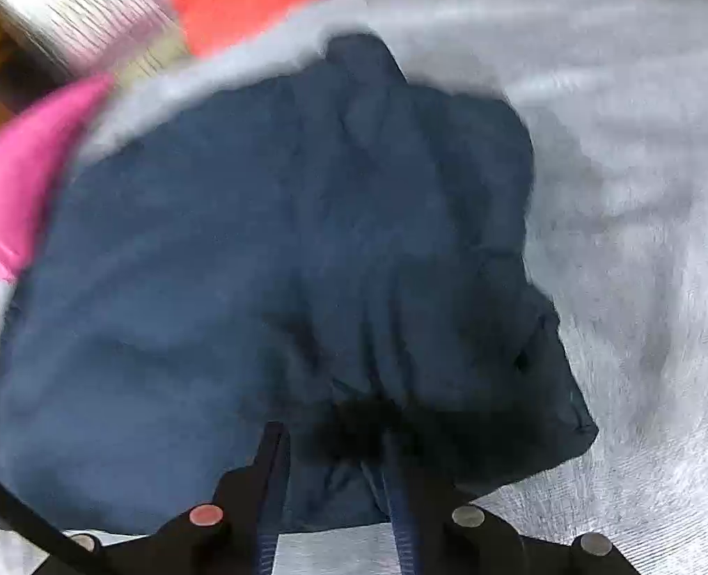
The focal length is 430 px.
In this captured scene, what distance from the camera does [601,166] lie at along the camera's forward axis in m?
0.182

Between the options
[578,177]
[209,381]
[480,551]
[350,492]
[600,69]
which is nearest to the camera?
[480,551]

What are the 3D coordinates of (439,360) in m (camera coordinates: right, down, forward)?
(0.027, 0.022, 0.129)

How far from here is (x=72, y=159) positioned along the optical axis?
1.887 feet

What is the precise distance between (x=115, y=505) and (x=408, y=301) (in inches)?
5.87

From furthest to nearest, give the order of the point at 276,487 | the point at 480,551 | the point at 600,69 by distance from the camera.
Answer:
1. the point at 600,69
2. the point at 276,487
3. the point at 480,551

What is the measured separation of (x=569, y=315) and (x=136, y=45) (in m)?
1.085

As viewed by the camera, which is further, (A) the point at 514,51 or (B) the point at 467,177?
(A) the point at 514,51

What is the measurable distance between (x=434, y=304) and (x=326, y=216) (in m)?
0.058

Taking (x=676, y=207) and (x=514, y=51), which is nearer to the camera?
(x=676, y=207)

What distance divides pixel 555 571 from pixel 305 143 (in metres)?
0.191

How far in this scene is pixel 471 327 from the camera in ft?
0.435

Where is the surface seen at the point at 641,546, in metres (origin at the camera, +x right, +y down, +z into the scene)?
(0.093, 0.079, 0.093)

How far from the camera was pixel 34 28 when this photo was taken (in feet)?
2.228

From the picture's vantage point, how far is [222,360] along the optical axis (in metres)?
0.150

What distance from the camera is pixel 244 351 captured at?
0.149 meters

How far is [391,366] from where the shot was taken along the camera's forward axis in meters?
0.134

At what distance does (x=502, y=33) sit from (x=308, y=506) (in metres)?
0.339

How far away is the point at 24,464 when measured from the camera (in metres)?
0.164

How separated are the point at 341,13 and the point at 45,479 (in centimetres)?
54.1

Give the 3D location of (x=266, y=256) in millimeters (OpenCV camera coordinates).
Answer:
(-34, -12, 166)

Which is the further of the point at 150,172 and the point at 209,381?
the point at 150,172

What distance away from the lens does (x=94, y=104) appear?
1.895 ft
